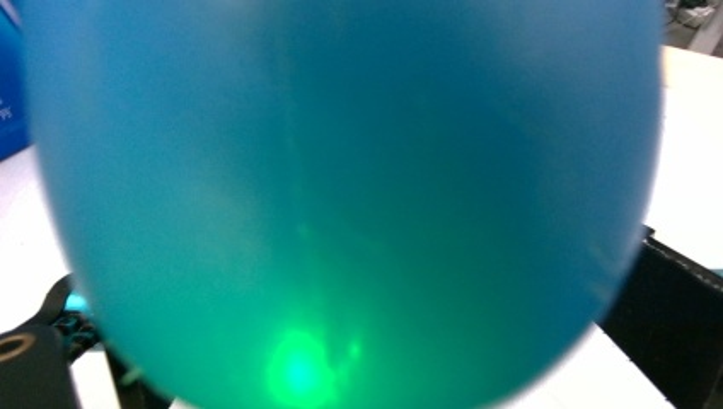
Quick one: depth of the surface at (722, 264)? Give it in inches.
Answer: about 6.5 in
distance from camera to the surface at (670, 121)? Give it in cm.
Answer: about 22.2 cm
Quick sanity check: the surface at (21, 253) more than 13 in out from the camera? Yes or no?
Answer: no
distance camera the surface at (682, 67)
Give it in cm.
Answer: about 25.3 cm
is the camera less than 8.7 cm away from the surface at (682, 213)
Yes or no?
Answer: no
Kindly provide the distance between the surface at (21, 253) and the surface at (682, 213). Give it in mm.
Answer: about 374 mm
